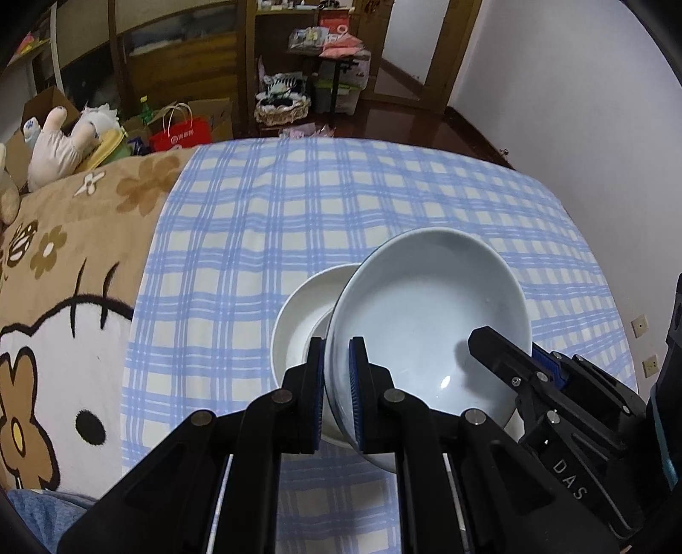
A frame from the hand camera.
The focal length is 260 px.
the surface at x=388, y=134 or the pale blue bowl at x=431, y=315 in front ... The pale blue bowl at x=431, y=315.
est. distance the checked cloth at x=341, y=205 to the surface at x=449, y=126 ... 79.5 in.
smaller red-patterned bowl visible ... No.
